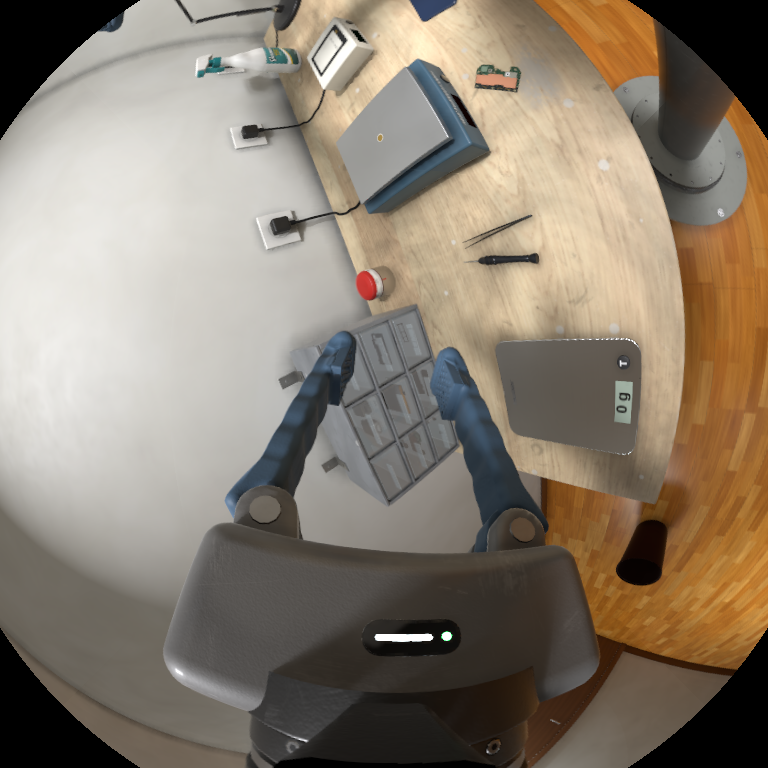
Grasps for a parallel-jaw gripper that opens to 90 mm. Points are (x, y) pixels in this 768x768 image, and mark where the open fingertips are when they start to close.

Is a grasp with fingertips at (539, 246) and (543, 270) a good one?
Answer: No

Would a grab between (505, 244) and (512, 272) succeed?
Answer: Yes

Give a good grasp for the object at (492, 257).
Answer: [[505, 246], [509, 270]]

